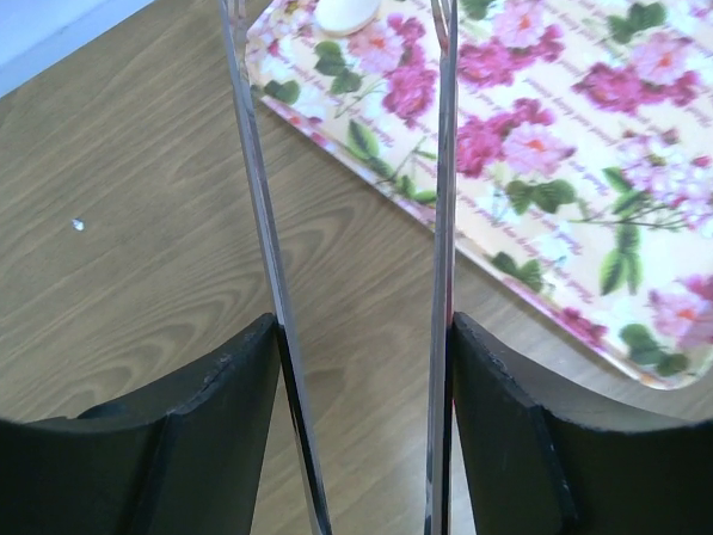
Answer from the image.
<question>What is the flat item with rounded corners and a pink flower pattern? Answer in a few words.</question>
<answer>A floral tray or mat</answer>
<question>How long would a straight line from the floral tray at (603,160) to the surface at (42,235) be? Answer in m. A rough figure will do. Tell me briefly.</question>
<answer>My estimate is 0.32 metres.</answer>
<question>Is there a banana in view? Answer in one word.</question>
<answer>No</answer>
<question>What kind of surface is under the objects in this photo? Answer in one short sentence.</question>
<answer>It is a brown surface with a wood-grain pattern.</answer>
